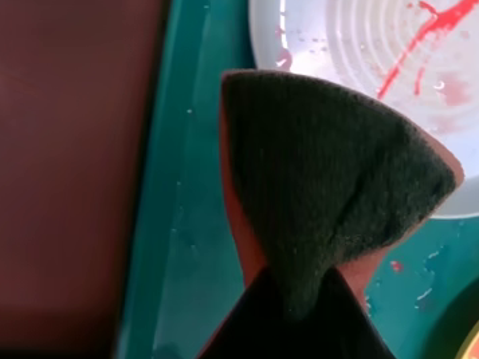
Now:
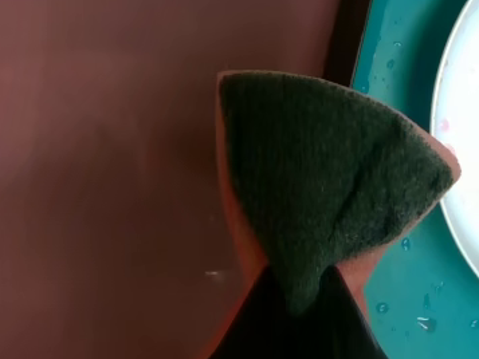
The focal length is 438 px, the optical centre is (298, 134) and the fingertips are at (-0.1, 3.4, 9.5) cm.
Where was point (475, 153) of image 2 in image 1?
[310, 55]
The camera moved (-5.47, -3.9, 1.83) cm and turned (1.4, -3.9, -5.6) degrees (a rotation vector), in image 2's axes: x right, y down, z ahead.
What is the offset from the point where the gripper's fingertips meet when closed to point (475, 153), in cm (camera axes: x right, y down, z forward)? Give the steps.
In image 1: (310, 55)
Lens distortion: small
Without the rotation = (310, 55) rotated by (-1.4, 3.9, 5.6) degrees = (347, 69)
Parallax in x = 347 - 475 = -128 px
Pixels from centre = 347 - 298 = 49 px
Depth = (focal length * move right - pixels from centre * move ahead) / parallax = (438 * (-5.47) - 49 * 1.83) / (-128) = (-2395.86 - 89.67) / (-128) = -2485.53 / (-128) = 19.4 cm
Right of the camera = (x - centre x) * depth / focal length = (475 - 298) * 19.4 / 438 = 7.8 cm
Down from the camera = (y - centre y) * depth / focal length = (153 - 134) * 19.4 / 438 = 0.8 cm
Offset = (right, down, depth) - fingertips = (7.8, 0.8, 19.4) - (-0.1, 3.4, 9.5) = (7.9, -2.6, 9.9) cm
Between the fingers? no
